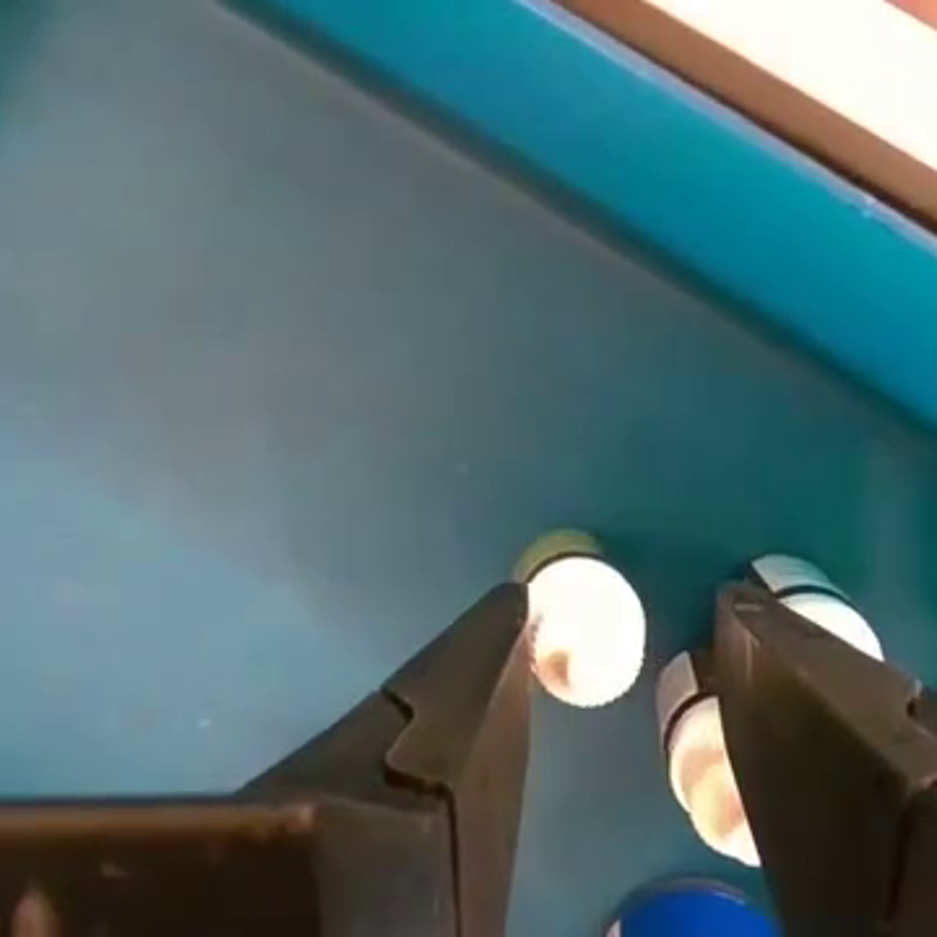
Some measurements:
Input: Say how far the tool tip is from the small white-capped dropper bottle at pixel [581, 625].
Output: Estimated at 6 millimeters.
